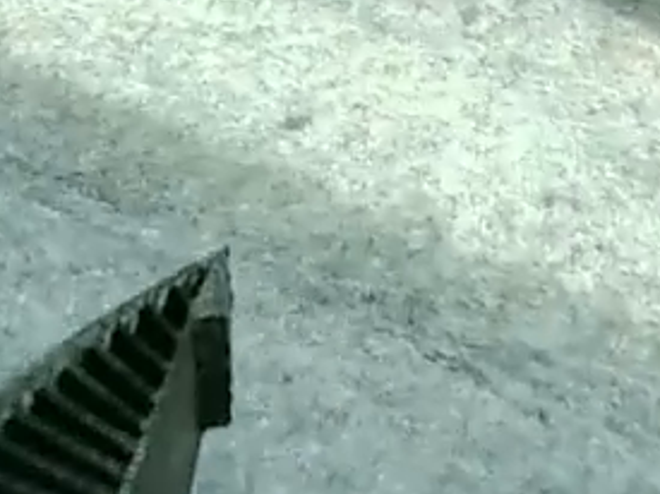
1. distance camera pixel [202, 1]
Close to 0.264 m.
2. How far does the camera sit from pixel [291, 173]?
Depth: 0.245 m.
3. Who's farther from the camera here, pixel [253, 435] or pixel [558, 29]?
Pixel [558, 29] is further.
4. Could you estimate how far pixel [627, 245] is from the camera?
Depth: 0.247 m.
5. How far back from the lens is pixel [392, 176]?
Roughly 0.248 m.
